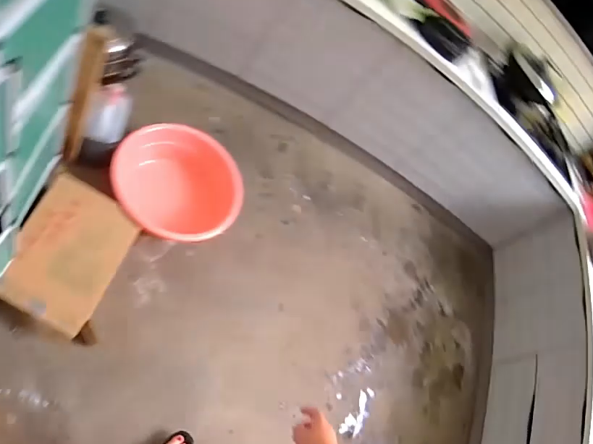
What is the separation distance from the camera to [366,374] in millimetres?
1677

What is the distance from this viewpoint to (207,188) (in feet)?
4.579

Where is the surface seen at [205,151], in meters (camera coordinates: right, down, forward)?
(-0.285, -0.227, 1.407)

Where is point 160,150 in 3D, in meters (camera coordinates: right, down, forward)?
(-0.408, -0.225, 1.319)

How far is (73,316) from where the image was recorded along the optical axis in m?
1.086

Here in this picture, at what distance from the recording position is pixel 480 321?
2.045 metres

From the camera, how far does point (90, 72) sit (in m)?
1.006

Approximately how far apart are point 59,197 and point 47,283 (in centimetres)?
26.3

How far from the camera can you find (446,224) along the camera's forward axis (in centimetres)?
211.7

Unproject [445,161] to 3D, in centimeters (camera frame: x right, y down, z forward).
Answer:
(62.3, -25.2, 174.2)

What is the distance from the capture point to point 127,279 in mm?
1289

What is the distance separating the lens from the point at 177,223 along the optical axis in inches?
53.02

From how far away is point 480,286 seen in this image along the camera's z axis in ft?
6.992
